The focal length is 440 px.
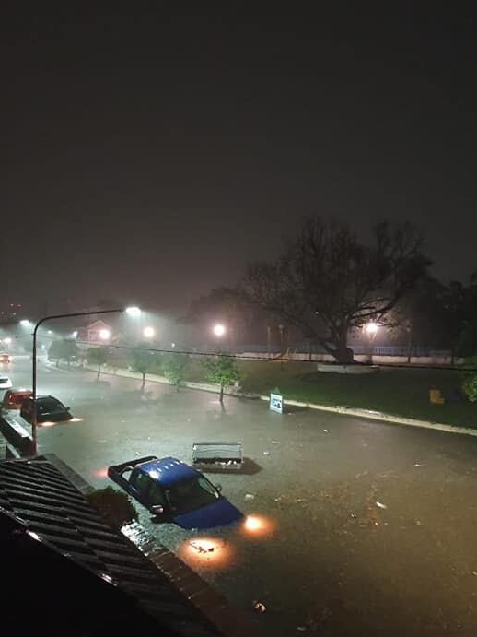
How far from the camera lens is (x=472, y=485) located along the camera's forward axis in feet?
44.0

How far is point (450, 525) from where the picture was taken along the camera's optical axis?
34.6 ft

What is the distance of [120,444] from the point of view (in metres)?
17.8

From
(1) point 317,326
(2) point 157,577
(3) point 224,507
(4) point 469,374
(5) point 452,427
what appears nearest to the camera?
(2) point 157,577

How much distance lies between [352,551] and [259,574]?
2.28 metres

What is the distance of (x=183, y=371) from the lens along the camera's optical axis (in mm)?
35040

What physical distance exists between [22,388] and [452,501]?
33.9 metres

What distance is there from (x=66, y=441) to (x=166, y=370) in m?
15.6

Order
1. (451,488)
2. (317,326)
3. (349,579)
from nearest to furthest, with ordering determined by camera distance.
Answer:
(349,579) → (451,488) → (317,326)

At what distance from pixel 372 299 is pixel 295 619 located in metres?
30.4

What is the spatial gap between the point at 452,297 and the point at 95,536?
1672 inches

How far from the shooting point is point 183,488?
1076 cm

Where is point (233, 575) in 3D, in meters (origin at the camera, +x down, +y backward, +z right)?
(5.03, -8.20, -0.10)

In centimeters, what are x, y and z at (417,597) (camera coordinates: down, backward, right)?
(502, -756, 322)

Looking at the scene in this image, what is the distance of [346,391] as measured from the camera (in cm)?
2976

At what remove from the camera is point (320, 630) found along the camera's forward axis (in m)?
6.69

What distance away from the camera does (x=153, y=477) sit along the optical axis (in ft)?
35.7

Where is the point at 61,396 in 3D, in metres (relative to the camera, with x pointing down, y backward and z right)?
(5.70, -31.03, -12.76)

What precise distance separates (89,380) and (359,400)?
87.9 ft

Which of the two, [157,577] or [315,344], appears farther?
[315,344]

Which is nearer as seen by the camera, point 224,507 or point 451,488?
point 224,507

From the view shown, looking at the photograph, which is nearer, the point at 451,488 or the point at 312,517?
the point at 312,517

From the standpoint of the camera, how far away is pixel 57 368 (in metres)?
57.1
